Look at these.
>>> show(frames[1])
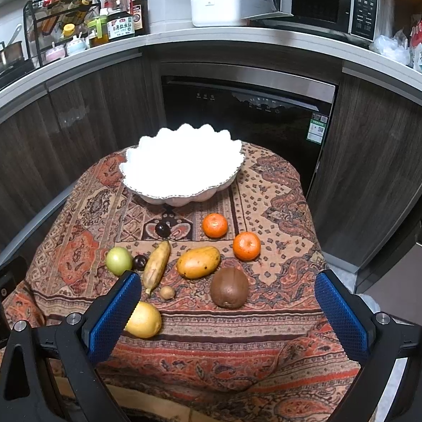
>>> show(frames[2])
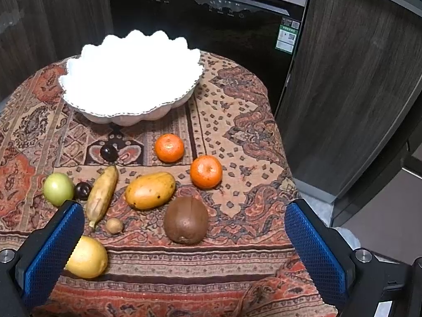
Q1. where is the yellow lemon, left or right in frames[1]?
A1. left

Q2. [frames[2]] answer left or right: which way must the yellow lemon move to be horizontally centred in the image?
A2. right

